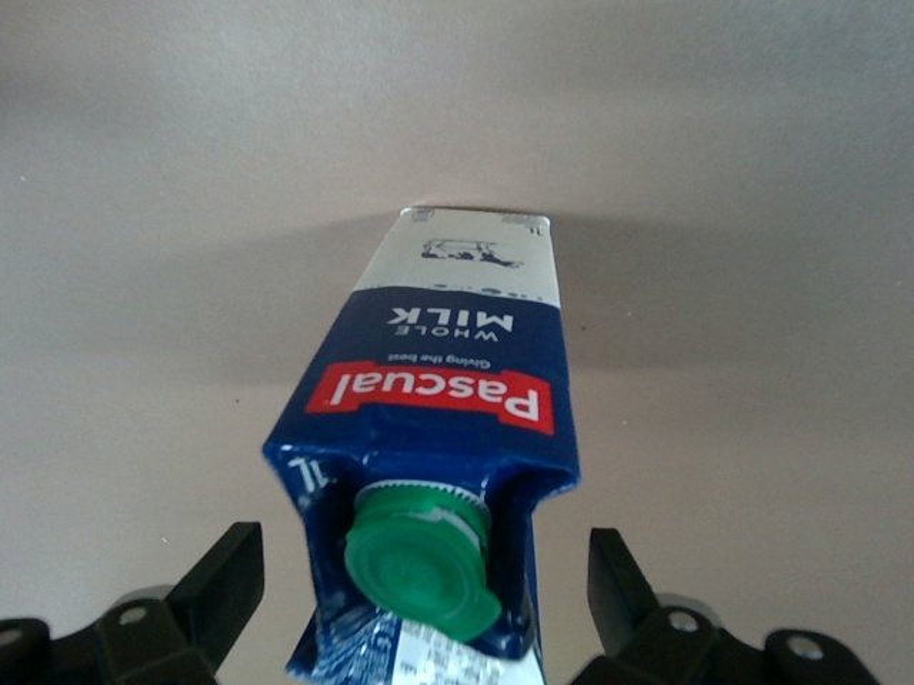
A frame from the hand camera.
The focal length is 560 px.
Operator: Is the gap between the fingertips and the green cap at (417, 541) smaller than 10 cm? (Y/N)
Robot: Y
